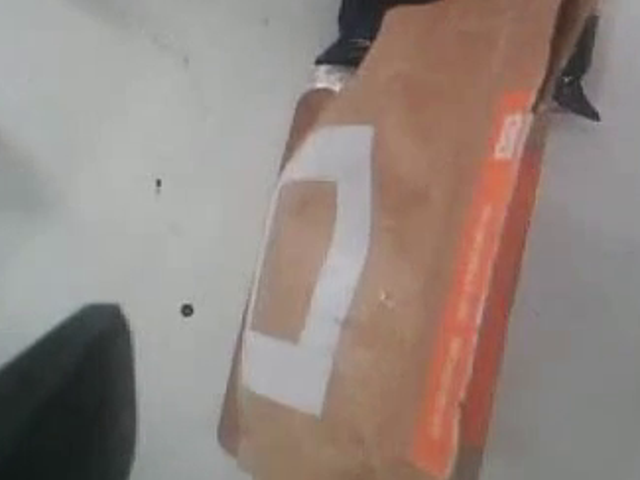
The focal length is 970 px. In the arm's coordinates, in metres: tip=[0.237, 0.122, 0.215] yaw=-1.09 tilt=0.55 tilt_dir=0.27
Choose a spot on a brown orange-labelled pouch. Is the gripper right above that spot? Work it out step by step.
Brown orange-labelled pouch: pixel (371, 341)
Going straight down, the gripper lands at: (352, 359)
Gap right in the image ≈ 0.004 m
Gap up in the image ≈ 0.003 m
Image right, in the arm's axes = (cos(yaw), sin(yaw)) = (cos(-1.09), sin(-1.09)) = (0.462, -0.887)
Image up, in the arm's axes = (-sin(yaw), cos(yaw)) = (0.887, 0.462)
Move = gap right * image right + gap up * image up = 0.004 * (0.462, -0.887) + 0.003 * (0.887, 0.462) = (0.005, -0.002) m
Target = tip + move = (0.237, 0.122) + (0.005, -0.002) = (0.242, 0.120) m
Length of the move = sqrt(0.005^2 + (-0.002)^2) = 0.005 m
Lined up (within 0.02 m)? 0.005 < 0.02, so yes
